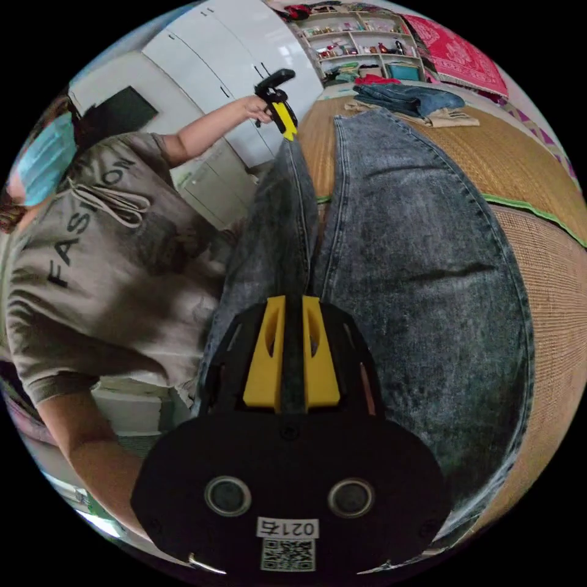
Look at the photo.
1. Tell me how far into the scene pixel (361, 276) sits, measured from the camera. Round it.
0.21 metres
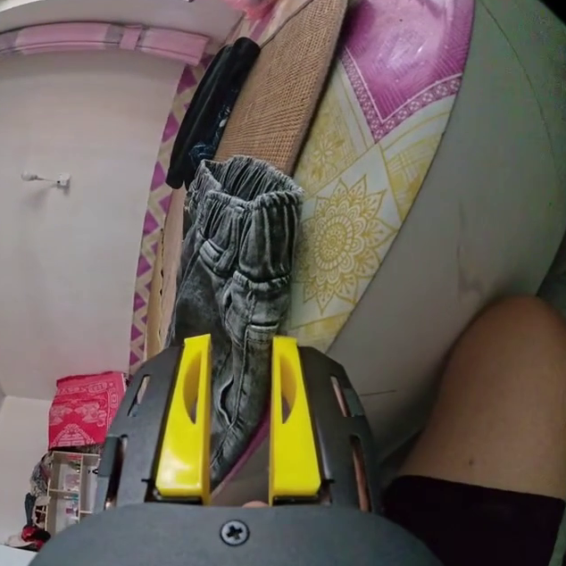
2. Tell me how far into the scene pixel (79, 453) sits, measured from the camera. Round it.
2.26 metres
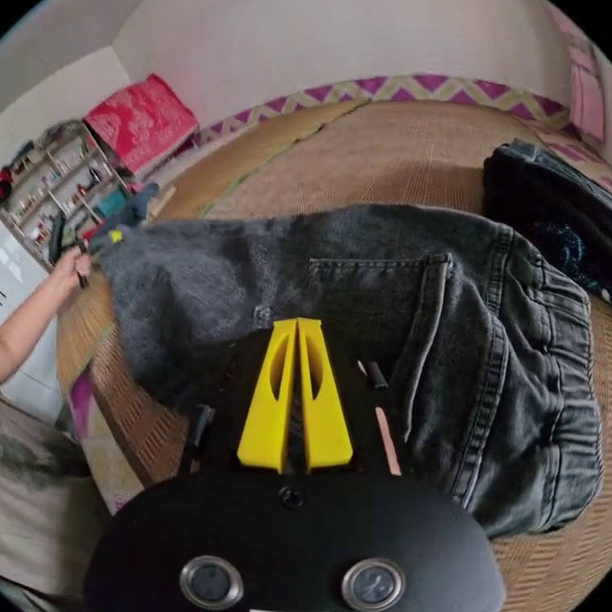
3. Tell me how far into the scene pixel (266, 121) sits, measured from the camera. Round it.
2.05 metres
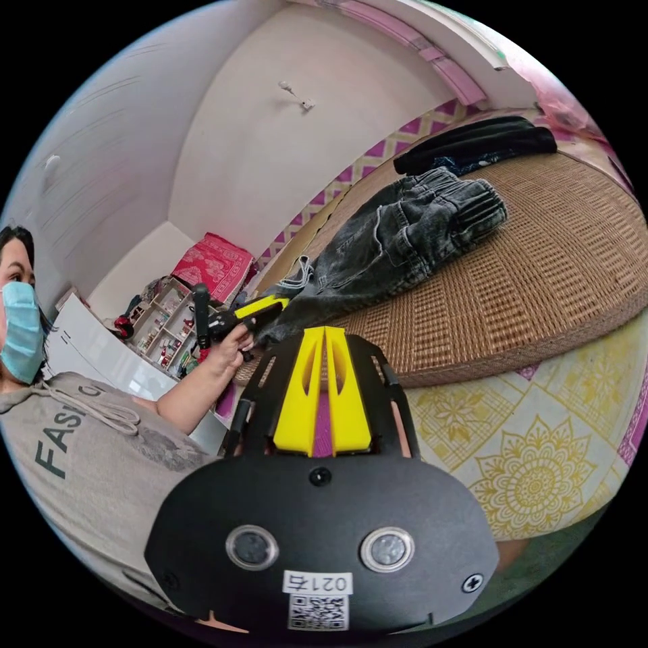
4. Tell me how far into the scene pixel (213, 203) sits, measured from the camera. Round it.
2.84 metres
